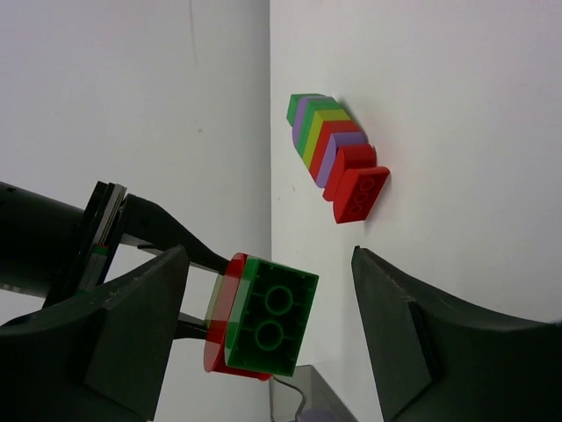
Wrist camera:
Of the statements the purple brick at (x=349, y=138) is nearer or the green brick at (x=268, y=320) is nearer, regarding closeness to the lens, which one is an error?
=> the purple brick is nearer
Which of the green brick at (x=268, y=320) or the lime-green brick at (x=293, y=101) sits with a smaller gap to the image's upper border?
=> the lime-green brick
